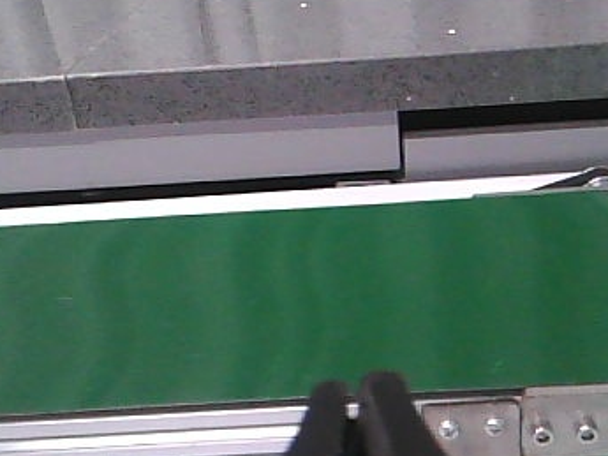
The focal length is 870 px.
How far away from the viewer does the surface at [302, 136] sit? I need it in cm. The camera is separated from the surface at [302, 136] by 60.4 cm.
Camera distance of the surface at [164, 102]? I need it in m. The surface at [164, 102] lies at roughly 0.588 m from the camera.
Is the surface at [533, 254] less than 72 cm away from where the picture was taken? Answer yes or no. Yes
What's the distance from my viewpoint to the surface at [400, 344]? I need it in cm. The estimated depth of the surface at [400, 344] from the camera is 32.1 cm.
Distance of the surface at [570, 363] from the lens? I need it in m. The range from the camera to the surface at [570, 363] is 0.300 m.
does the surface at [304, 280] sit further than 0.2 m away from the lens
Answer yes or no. Yes
